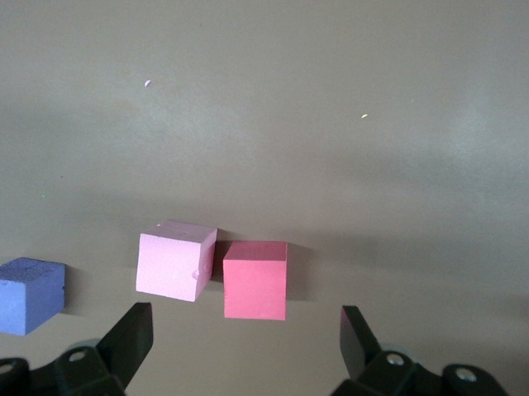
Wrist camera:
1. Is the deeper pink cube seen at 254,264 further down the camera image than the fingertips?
no
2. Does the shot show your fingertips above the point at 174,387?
yes
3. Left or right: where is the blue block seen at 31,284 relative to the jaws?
left
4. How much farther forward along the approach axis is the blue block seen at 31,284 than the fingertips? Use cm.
~16.7 centimetres
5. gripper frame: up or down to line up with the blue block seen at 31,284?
down
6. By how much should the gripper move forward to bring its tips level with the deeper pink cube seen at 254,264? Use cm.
~13.5 centimetres
